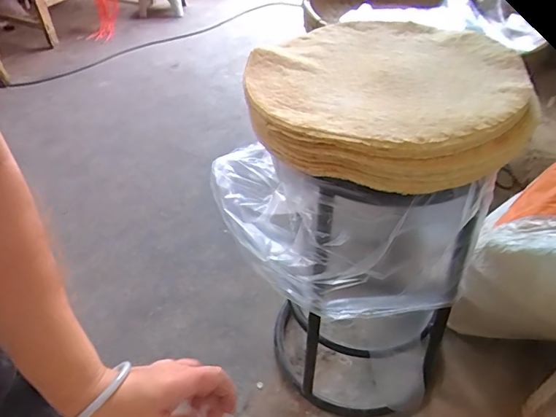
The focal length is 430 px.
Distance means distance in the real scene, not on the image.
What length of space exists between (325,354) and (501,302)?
0.422 metres

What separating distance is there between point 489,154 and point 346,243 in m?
0.201

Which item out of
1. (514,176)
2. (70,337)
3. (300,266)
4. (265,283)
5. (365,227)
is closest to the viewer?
(70,337)

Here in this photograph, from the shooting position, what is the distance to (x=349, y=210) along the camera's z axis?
21.68 inches

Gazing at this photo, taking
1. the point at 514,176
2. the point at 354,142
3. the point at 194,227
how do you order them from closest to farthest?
1. the point at 354,142
2. the point at 194,227
3. the point at 514,176

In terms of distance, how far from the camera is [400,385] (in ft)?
3.043

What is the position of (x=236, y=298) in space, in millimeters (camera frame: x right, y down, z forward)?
(-110, 237, 1120)

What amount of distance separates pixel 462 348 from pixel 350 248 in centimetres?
65.8

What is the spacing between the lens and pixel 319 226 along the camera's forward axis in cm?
58.6

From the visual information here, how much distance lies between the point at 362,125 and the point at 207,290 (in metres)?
0.796

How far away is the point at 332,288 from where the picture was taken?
0.631m

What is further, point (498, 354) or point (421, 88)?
point (498, 354)

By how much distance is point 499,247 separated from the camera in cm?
66.7

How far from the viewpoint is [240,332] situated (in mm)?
1048

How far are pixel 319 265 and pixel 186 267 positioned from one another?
0.655 m

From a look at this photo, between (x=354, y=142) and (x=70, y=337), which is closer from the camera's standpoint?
(x=70, y=337)

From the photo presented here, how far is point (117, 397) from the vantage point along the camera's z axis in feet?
1.094

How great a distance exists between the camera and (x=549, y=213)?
0.642m

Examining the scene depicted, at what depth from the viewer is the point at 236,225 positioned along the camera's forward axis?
0.692m

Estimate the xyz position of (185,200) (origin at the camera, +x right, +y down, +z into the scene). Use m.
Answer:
(-0.302, -0.025, 1.390)

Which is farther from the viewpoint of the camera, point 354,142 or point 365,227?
point 365,227

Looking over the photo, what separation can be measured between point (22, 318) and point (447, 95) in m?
0.520

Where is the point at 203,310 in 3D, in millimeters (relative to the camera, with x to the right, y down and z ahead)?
(-192, 266, 1103)
